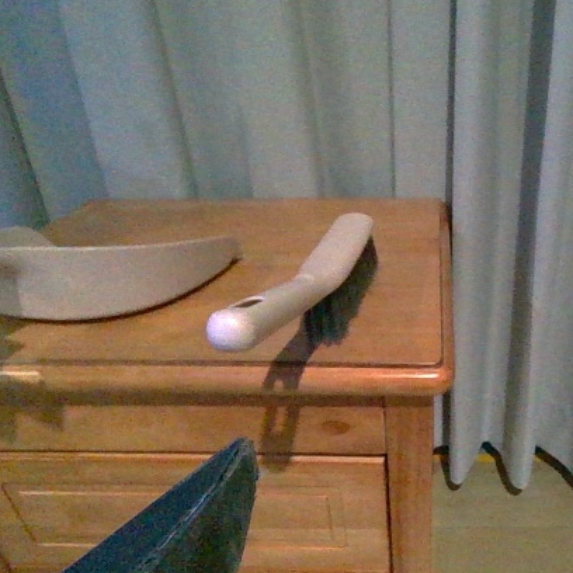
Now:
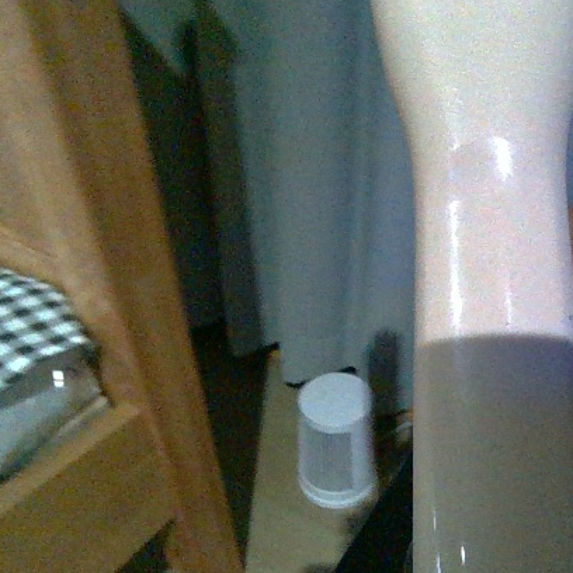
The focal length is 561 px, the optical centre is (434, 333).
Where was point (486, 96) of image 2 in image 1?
out of view
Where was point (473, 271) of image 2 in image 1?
out of view
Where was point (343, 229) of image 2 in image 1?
hidden
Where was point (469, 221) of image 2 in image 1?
out of view
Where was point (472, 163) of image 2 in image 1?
out of view
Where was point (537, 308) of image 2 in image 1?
out of view
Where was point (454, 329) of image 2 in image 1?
out of view
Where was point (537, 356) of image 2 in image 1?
out of view
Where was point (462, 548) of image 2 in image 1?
out of view
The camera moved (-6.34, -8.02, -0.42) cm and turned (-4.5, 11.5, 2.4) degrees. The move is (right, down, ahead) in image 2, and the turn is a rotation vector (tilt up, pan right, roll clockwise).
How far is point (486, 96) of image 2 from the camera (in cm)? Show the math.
In image 1: out of view, so can't triangulate
Depth ≈ 8.5 cm
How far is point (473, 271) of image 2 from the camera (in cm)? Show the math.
In image 1: out of view, so can't triangulate
Depth ≈ 7.7 cm
